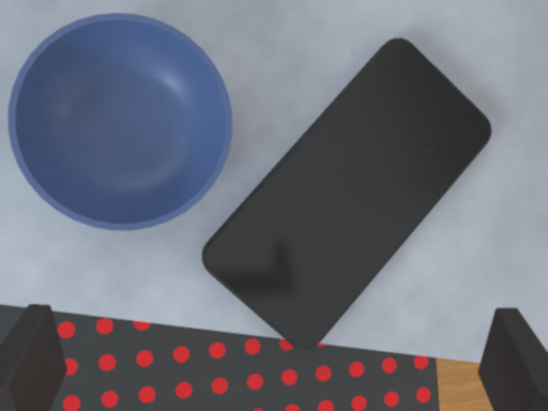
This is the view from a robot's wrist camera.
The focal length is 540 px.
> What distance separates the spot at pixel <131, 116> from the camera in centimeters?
26.1
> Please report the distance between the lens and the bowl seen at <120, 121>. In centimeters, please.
26.0
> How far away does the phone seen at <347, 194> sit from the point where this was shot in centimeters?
27.2
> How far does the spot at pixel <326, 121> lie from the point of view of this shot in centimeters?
27.1
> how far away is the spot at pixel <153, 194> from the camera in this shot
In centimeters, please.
25.6
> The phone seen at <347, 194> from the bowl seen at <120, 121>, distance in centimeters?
11.7
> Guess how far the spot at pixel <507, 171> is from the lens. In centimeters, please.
29.5
